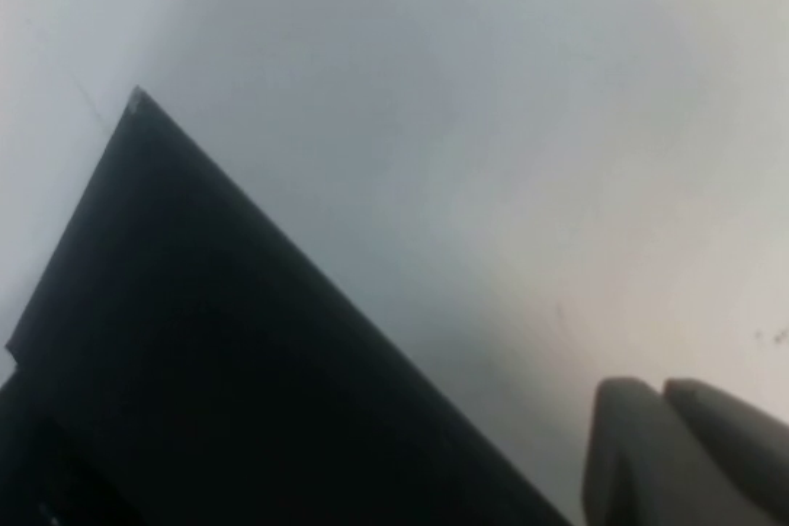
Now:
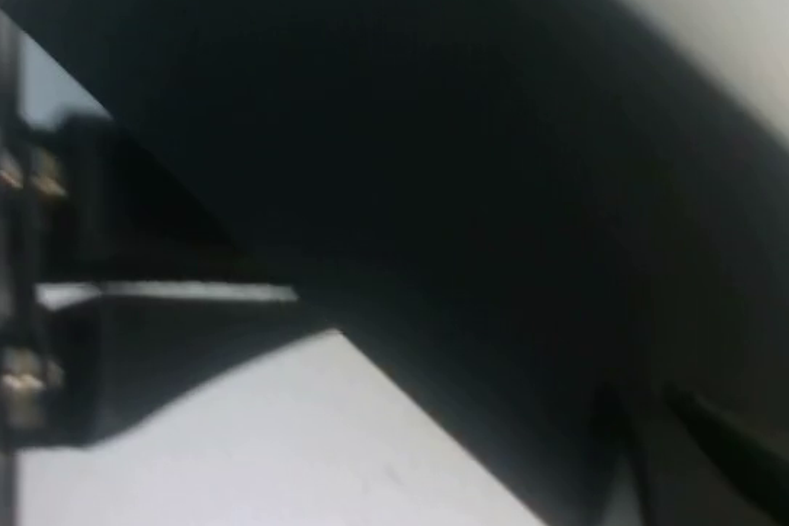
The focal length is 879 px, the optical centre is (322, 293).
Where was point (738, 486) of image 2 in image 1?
on the gripper
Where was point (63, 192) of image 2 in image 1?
moved
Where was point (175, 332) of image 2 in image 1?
out of view
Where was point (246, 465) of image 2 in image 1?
out of view
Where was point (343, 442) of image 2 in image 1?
out of view
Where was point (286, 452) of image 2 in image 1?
out of view
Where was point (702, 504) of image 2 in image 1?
on the gripper
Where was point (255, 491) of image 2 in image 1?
out of view
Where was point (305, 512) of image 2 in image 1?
out of view
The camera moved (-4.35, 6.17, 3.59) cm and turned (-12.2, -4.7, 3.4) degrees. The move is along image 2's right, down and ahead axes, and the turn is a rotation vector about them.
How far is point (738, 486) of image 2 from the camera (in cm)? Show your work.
Match in image 1: it moves with the camera, so can't triangulate
Depth: about 9.0 cm
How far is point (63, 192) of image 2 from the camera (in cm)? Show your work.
Match in image 1: it moved, so can't triangulate
Depth: about 15.7 cm
